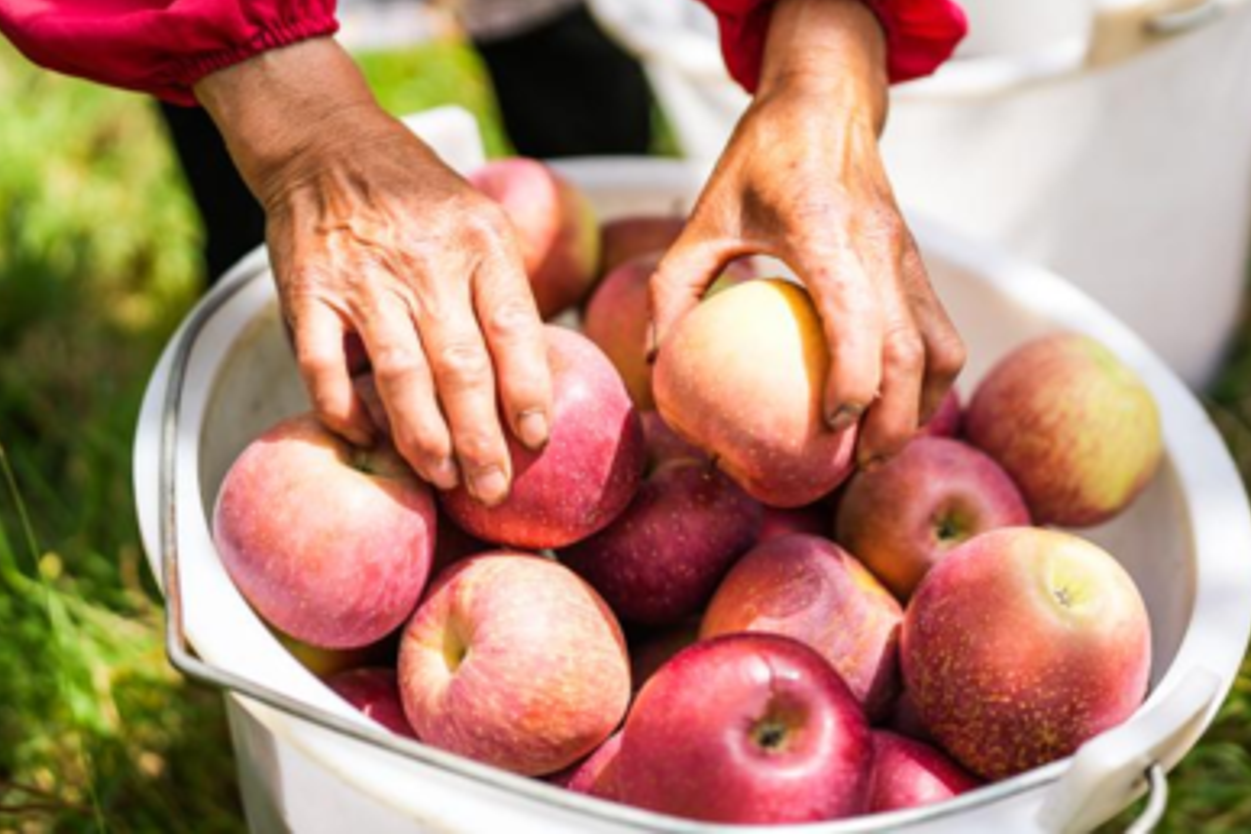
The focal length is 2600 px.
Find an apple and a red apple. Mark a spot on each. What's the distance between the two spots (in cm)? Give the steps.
Apple: pixel (745, 738), depth ≈ 78.5 cm
Red apple: pixel (1023, 648), depth ≈ 81.1 cm
Offset in the image plane ≈ 8.9 cm
Depth offset = 81.1 - 78.5 = 2.6 cm
Straight-line distance = sqrt(offset in the image plane^2 + depth offset^2) = sqrt(8.9^2 + 2.6^2) = 9.3 cm
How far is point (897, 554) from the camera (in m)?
0.892
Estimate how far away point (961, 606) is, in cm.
82.5
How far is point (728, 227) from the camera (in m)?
0.852
